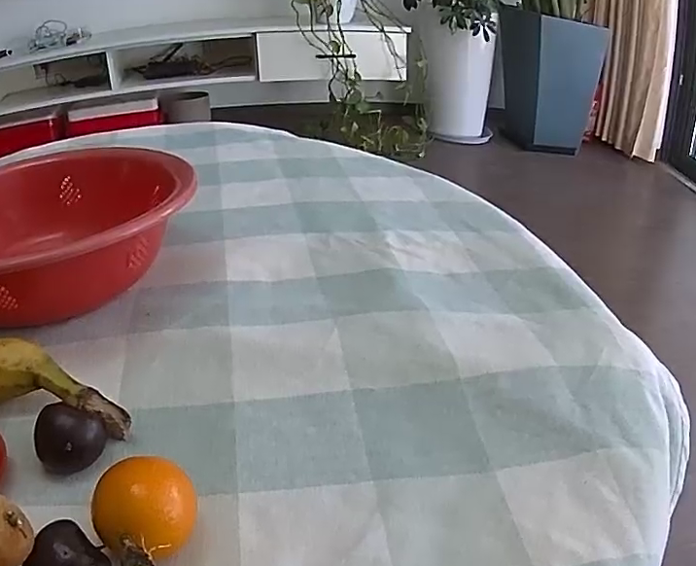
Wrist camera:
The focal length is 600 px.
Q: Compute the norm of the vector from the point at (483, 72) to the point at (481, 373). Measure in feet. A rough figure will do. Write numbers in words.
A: seven feet
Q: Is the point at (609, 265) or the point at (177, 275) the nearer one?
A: the point at (177, 275)
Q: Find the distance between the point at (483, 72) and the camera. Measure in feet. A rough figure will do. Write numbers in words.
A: seven feet
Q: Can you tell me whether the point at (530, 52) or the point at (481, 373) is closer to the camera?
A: the point at (481, 373)
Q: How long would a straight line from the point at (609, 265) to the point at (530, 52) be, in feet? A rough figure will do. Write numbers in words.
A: three feet
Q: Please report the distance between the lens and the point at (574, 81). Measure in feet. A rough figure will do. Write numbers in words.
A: seven feet
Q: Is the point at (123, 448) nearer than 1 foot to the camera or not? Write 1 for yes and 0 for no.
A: 1
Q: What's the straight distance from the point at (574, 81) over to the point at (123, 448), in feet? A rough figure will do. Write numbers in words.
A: seven feet
